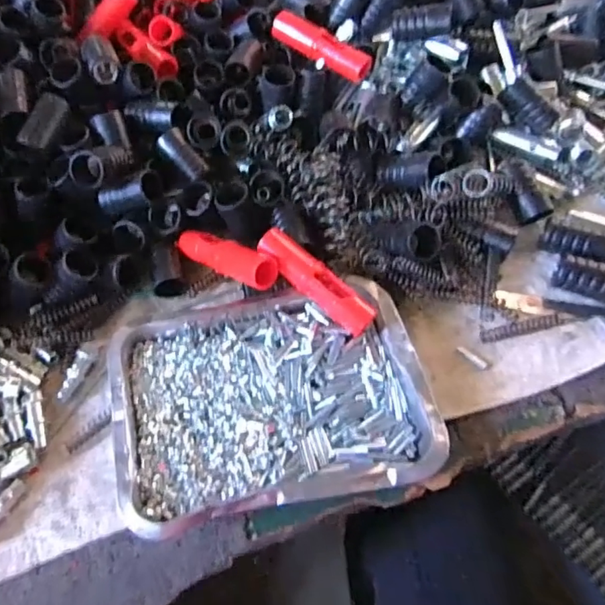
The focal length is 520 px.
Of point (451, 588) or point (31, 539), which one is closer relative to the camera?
point (31, 539)

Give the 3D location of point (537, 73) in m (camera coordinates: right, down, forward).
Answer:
(0.276, -0.278, 0.646)

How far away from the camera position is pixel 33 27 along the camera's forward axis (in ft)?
1.737

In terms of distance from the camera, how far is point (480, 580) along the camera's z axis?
549 mm

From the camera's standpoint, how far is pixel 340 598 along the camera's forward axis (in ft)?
2.899

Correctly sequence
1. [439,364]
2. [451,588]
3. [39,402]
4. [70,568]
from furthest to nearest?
[451,588] > [439,364] > [39,402] > [70,568]

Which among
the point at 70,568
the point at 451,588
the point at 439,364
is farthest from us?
the point at 451,588

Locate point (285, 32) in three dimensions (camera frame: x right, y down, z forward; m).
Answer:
(-0.022, -0.318, 0.584)

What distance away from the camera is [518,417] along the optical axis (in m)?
0.470

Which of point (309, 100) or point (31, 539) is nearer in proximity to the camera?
point (31, 539)

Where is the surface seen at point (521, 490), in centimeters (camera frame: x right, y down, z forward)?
(27.0, 23.6, 73.3)

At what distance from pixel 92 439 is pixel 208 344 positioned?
0.130 meters

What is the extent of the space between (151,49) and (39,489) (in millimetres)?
481

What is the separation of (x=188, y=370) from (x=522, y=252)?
14.33 inches

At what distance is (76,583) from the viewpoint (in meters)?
0.385

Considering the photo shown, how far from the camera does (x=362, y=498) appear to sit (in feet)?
1.398

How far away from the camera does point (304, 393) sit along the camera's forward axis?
45.2 centimetres

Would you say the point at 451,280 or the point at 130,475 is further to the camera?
the point at 451,280

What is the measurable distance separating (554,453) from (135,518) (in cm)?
56.8

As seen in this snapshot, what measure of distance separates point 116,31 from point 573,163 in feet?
1.812

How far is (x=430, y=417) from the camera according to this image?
0.431m

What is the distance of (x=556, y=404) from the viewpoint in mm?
478

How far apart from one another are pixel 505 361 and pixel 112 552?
36.5 cm
